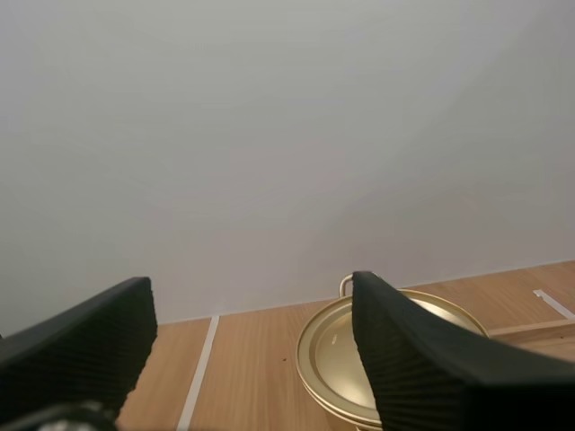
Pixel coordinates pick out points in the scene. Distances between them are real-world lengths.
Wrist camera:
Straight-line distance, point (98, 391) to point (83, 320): 2.0 cm.
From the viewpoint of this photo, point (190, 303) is 52.9 cm away.
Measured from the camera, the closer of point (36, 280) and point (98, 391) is point (98, 391).
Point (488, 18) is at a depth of 40.9 cm.
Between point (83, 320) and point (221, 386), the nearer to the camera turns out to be point (83, 320).
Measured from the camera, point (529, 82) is 43.6 cm away.
